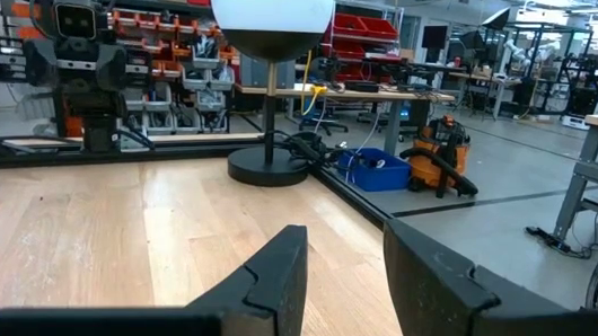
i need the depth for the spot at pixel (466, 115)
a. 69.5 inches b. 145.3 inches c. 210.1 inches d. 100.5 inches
c

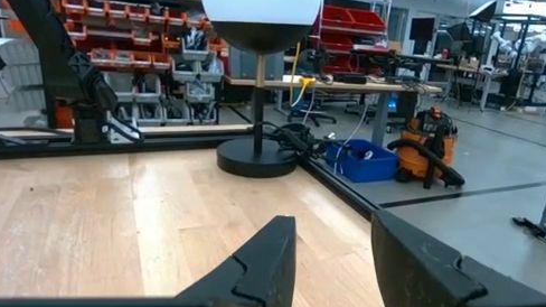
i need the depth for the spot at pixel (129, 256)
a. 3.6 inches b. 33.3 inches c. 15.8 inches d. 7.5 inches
c

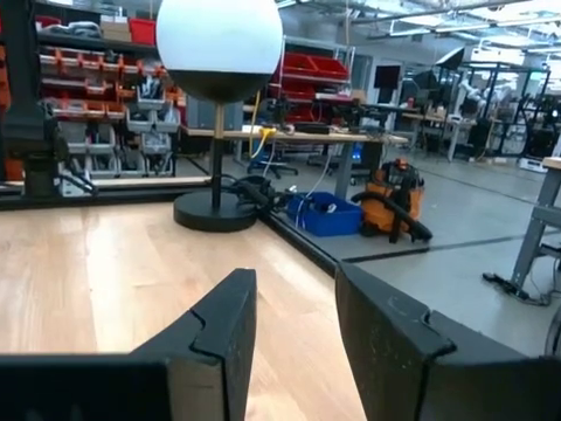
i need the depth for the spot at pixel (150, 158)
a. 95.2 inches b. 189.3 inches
a

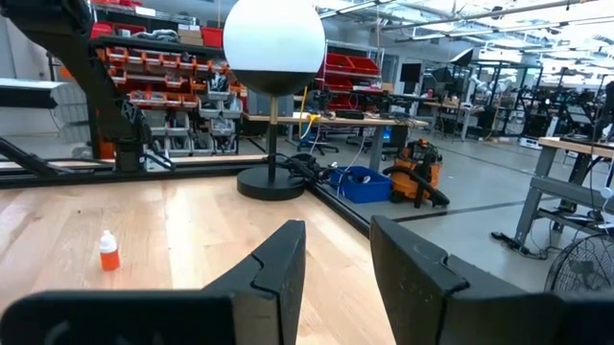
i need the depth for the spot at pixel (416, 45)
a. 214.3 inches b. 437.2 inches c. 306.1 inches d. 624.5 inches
a

